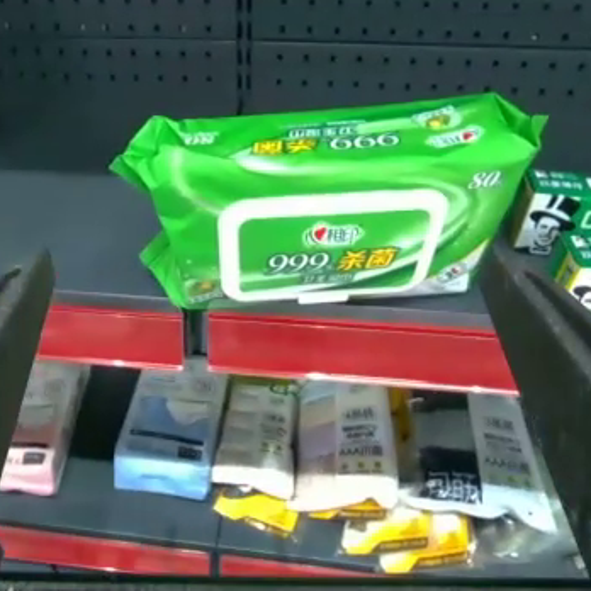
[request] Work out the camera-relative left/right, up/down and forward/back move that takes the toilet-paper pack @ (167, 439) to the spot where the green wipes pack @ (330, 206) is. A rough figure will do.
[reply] 13 centimeters right; 24 centimeters up; 43 centimeters back.
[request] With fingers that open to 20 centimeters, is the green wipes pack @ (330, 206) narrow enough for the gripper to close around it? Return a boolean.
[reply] True
